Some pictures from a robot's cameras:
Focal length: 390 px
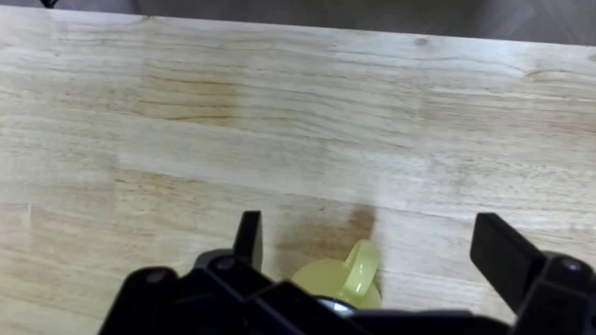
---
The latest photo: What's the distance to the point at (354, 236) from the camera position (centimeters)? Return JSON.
{"estimate_cm": 33.8}
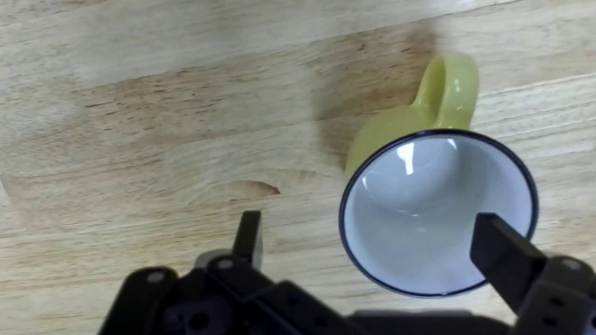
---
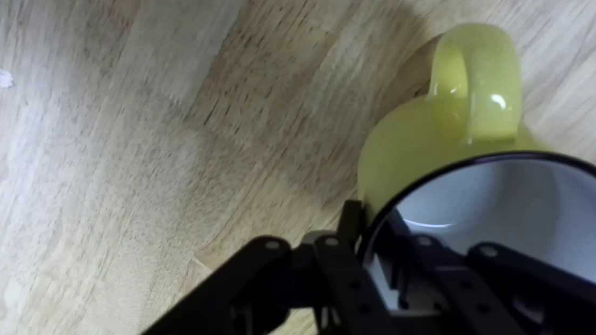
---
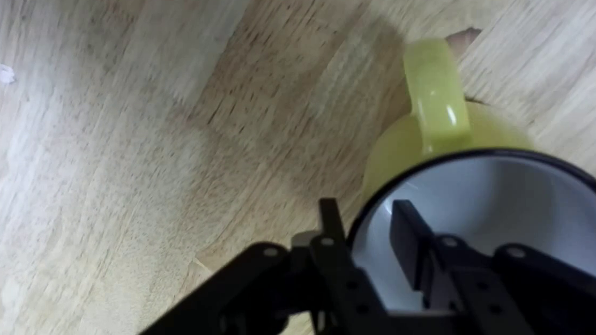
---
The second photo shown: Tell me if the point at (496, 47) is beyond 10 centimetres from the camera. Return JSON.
{"estimate": true}
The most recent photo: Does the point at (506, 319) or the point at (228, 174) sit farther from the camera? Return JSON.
{"estimate": "point at (228, 174)"}
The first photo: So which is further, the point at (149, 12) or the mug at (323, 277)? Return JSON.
{"estimate": "point at (149, 12)"}
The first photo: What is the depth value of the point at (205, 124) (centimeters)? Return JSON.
{"estimate_cm": 35.1}
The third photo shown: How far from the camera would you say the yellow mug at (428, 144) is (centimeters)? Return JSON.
{"estimate_cm": 13.9}
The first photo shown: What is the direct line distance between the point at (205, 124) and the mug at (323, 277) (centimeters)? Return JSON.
{"estimate_cm": 16.8}
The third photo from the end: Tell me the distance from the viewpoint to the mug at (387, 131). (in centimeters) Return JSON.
{"estimate_cm": 21.1}
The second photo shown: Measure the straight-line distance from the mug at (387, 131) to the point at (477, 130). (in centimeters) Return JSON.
{"estimate_cm": 9.2}
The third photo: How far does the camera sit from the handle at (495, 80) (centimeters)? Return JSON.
{"estimate_cm": 12.7}
